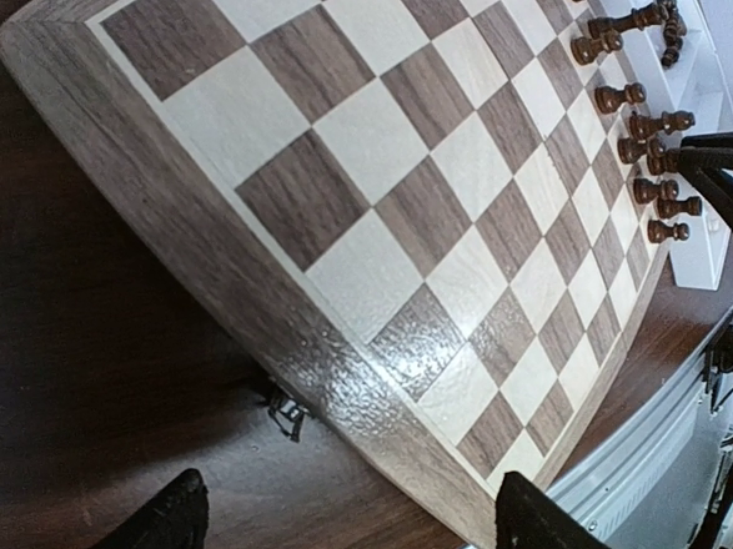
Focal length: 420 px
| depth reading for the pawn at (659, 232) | 21 centimetres |
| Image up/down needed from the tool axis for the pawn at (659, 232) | up |
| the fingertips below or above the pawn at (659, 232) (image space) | below |
